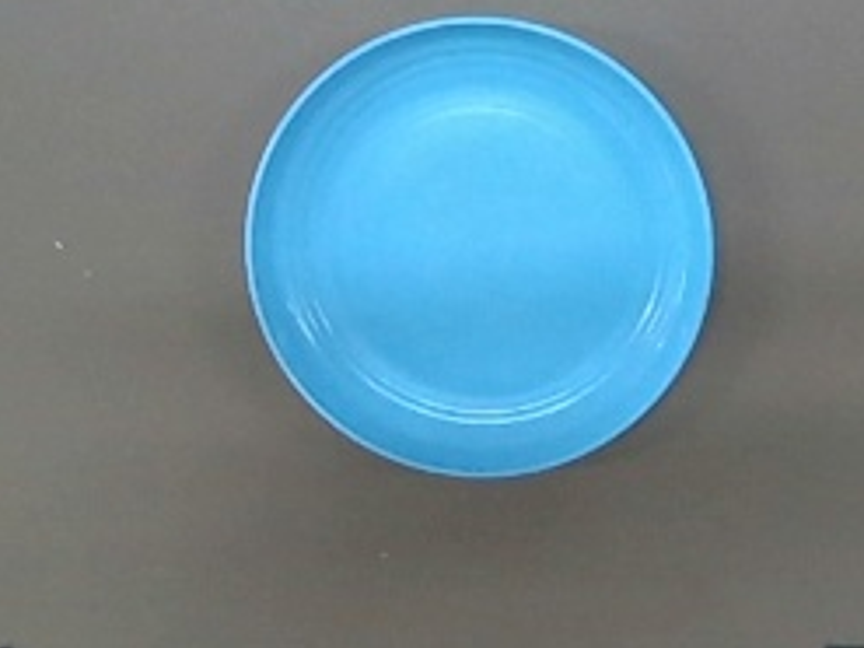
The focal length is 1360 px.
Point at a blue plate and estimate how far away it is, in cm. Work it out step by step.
Location: (480, 246)
Edge pixels: (246, 248), (715, 248)
Span in the image = 715 − 246 = 469 px
Actual span ≈ 19.8 cm
Distance from the camera = focal length × actual span ÷ span in the image = 1360 × 19.8 ÷ 469 = 57.4 cm
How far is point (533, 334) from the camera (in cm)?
59.4
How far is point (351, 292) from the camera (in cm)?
59.4
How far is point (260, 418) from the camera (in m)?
0.61
